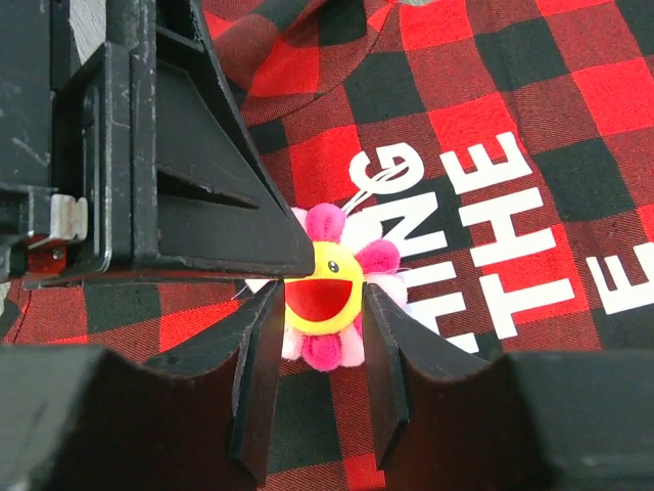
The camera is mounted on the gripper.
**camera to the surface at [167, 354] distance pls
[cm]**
8.1 cm.

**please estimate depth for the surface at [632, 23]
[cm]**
20.6 cm.

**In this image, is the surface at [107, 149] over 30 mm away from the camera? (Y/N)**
Y.

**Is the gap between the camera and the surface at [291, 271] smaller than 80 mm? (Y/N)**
N.

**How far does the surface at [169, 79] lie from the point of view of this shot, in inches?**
4.3 in.

